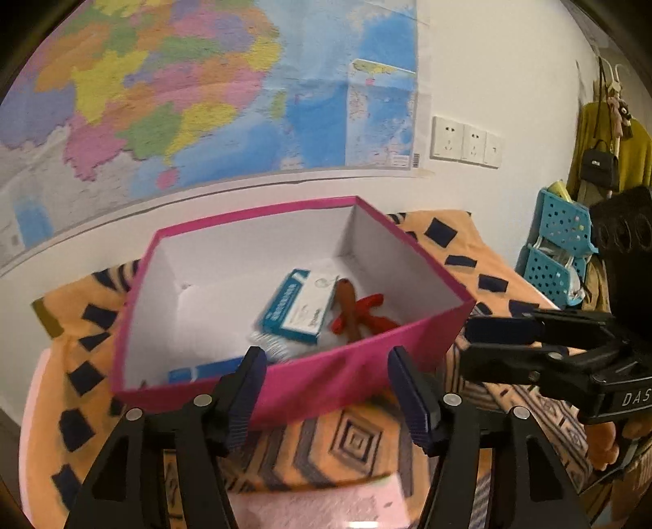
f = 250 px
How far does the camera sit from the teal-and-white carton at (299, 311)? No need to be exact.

~280mm

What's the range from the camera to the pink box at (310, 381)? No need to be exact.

~162mm

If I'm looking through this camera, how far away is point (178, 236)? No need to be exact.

~291mm

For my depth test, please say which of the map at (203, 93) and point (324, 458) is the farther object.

the map at (203, 93)

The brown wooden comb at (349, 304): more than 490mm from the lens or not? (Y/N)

N

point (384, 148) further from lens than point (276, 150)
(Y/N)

Y

